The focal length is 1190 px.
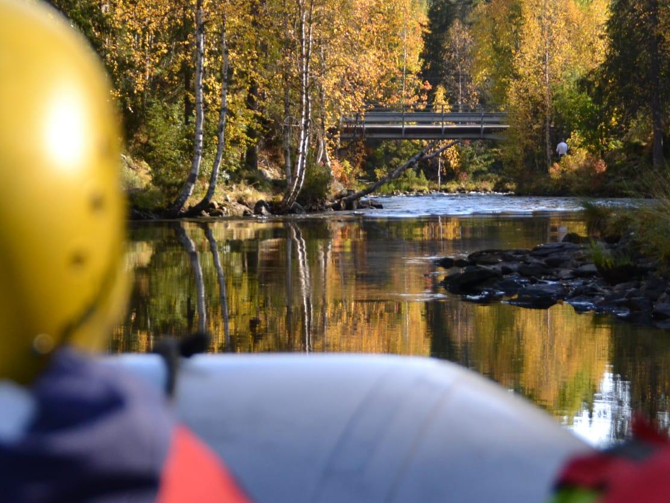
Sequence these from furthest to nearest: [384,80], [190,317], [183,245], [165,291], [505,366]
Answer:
[384,80], [183,245], [165,291], [190,317], [505,366]

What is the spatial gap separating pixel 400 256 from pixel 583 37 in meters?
47.8

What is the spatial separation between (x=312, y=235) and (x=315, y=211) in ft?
37.6

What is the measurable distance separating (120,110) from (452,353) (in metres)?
24.6

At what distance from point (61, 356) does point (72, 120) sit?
0.30m

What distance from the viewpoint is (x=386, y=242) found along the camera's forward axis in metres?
20.8

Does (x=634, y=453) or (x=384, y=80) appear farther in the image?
(x=384, y=80)

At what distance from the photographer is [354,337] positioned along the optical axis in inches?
357

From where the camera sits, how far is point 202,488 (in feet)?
4.60

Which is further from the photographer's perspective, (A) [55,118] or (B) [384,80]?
(B) [384,80]

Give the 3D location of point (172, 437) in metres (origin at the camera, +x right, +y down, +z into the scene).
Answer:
(-0.18, 0.21, 1.35)

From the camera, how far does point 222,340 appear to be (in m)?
8.78

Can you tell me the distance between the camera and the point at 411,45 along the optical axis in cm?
6030

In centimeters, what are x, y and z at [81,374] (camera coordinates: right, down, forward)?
(-27, 13, 125)

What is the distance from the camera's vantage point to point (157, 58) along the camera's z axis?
31.9 m

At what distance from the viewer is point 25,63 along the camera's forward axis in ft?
4.55

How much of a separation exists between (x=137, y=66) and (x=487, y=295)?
814 inches

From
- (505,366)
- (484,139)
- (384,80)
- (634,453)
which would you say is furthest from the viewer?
(484,139)

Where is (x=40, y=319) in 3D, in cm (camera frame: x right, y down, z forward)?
(-35, 8, 141)

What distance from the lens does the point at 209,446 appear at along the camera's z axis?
2.11 metres

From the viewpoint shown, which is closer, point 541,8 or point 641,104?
point 641,104

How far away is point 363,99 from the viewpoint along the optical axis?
4128 cm

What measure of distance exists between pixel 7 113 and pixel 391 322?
28.8 ft
